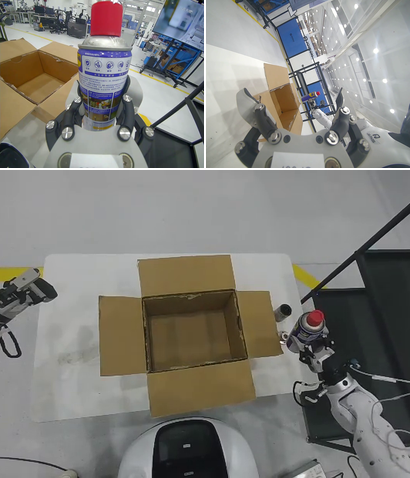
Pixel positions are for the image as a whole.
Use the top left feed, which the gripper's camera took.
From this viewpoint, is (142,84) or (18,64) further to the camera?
(142,84)

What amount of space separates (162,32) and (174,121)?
2.03m

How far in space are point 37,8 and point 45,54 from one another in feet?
15.92

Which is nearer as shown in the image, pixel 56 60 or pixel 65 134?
pixel 65 134

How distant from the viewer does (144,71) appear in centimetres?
231.0

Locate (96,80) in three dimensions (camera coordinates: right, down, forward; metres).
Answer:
(-0.002, -0.001, 0.077)

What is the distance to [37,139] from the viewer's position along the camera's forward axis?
256 millimetres

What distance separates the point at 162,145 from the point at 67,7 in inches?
261.85

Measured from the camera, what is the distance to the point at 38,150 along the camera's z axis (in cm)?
23.3

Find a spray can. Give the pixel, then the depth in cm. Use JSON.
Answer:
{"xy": [103, 71], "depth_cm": 7.2}

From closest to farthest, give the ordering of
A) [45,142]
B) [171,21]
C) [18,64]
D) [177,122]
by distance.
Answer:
[45,142] < [18,64] < [177,122] < [171,21]

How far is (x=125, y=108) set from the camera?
0.08 metres

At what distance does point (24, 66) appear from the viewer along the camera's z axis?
1.222 ft

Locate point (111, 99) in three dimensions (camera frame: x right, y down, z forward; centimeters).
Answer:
(1.4, 2.1, 8.8)

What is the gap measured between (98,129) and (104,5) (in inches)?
5.78

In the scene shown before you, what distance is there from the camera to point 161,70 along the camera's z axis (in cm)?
219.4

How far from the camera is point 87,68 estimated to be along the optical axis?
74 millimetres

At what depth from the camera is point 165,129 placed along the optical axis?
40.33 inches
